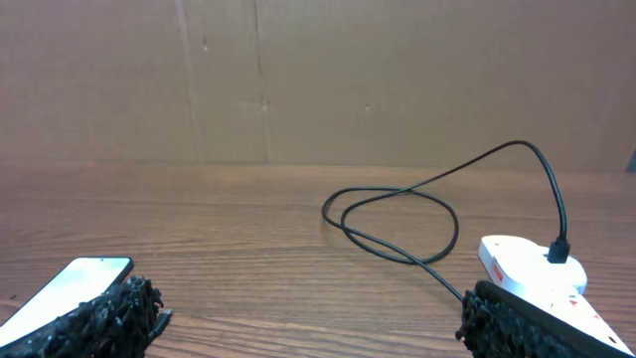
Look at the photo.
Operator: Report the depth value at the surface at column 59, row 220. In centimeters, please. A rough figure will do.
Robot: The depth is 48 cm.
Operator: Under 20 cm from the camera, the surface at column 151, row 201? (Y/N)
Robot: N
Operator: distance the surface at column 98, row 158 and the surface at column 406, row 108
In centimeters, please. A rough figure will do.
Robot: Around 65 cm, point to point.
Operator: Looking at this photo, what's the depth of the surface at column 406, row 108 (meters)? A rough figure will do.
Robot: Estimated at 0.58 m.
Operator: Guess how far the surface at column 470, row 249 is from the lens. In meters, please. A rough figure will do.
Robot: Close to 0.40 m.
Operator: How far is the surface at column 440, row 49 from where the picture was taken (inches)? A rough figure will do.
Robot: Roughly 21 in from the viewpoint.
